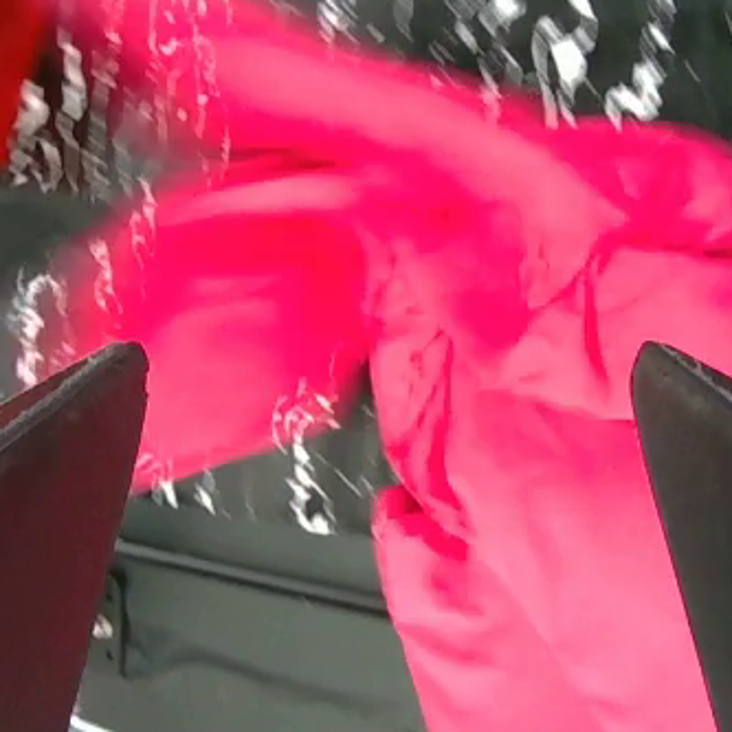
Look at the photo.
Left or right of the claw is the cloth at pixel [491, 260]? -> Right
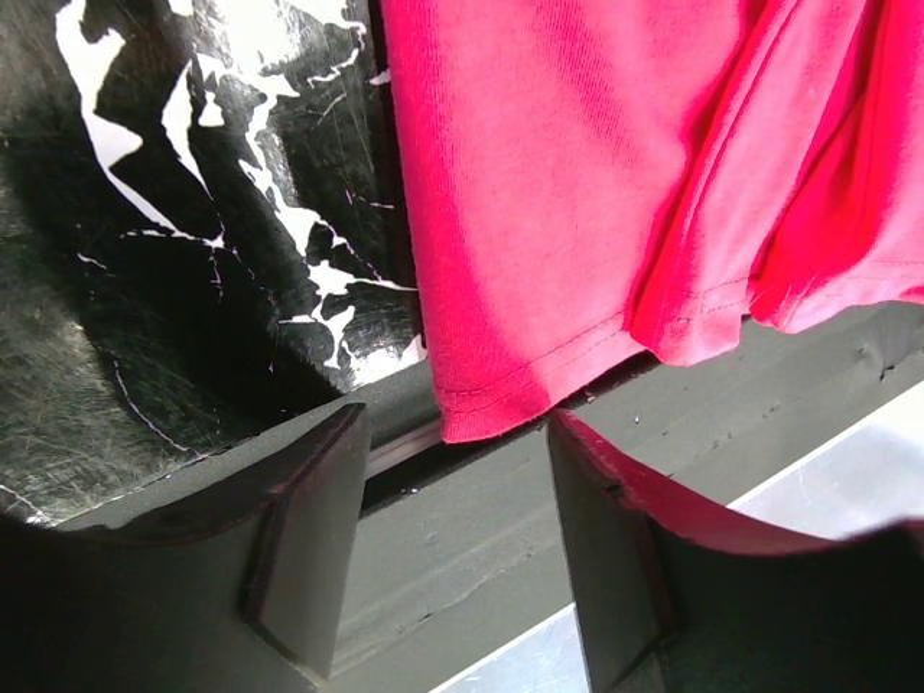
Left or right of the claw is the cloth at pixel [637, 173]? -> Right
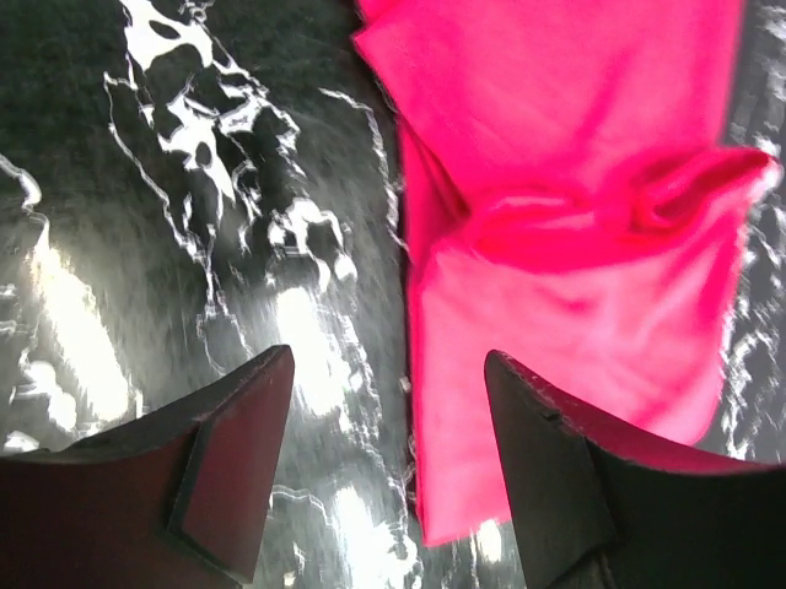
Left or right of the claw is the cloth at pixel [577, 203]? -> Right
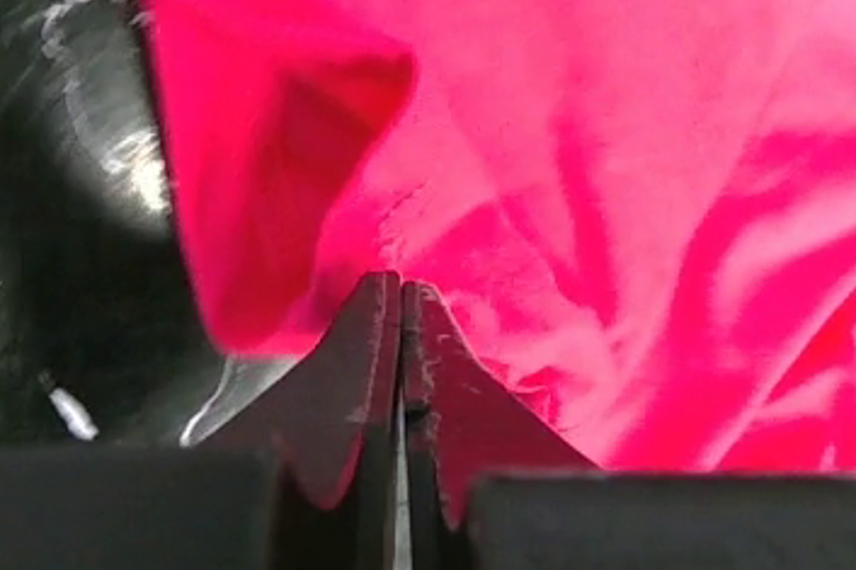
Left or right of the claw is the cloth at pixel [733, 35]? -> Right
